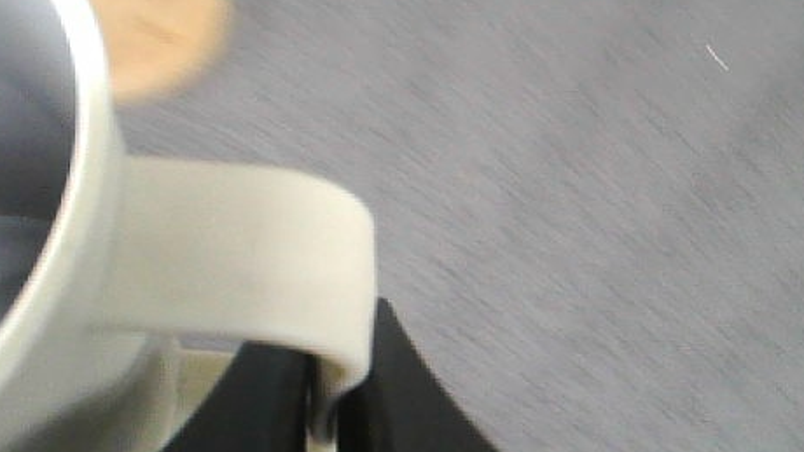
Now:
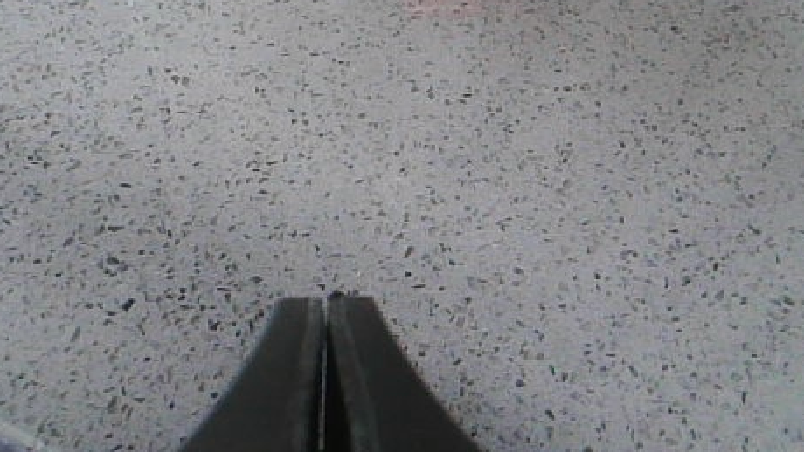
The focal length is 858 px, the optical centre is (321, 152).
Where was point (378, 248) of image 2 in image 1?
out of view
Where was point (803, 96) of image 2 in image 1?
out of view
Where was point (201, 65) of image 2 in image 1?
out of view
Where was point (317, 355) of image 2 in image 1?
on the gripper
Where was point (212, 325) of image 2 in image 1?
out of view
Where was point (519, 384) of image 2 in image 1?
out of view
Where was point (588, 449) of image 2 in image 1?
out of view
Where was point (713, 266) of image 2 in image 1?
out of view
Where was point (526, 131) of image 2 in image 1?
out of view
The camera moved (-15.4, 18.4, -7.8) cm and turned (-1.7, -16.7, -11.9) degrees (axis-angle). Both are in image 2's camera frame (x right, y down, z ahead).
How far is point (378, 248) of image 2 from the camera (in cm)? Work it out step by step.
Same point in image 1: out of view, so can't triangulate
Estimated depth ≈ 25.1 cm
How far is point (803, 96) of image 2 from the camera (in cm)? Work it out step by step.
Same point in image 1: out of view, so can't triangulate
Estimated depth ≈ 30.5 cm
